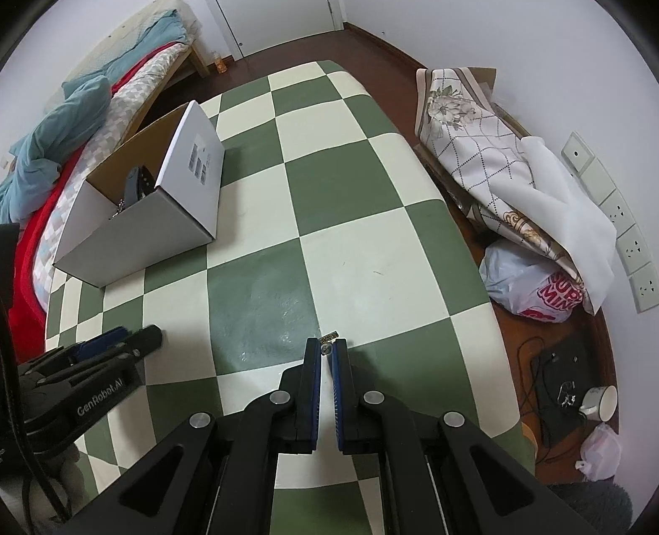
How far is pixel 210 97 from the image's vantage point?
1.277 m

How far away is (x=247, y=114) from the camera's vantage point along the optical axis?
263mm

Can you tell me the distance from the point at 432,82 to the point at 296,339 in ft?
2.101

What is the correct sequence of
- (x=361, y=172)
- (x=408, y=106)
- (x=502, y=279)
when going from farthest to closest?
(x=408, y=106)
(x=502, y=279)
(x=361, y=172)

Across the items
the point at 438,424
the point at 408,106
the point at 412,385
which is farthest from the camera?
the point at 408,106

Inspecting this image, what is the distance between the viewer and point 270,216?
19.0cm

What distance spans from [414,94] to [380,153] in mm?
1071

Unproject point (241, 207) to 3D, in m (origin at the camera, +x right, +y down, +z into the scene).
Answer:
(-0.072, -0.049, 0.200)

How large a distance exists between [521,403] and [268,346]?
64.1cm

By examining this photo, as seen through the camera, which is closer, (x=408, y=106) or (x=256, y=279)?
(x=256, y=279)

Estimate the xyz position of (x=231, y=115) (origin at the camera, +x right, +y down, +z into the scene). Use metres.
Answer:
(-0.124, -0.196, 0.272)

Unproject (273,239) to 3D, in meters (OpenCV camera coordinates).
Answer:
(-0.040, -0.020, 0.181)

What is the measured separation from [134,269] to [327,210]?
0.189 metres

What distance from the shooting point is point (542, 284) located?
0.393 metres

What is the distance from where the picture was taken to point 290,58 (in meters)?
1.307

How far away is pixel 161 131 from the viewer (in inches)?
7.52

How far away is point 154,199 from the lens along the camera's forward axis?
134 mm

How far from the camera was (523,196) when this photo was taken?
0.367m

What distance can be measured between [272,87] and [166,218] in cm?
25.1

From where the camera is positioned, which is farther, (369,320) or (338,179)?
(338,179)

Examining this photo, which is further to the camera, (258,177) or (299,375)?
(258,177)

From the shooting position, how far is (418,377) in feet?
0.424

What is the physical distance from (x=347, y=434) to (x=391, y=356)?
0.082m
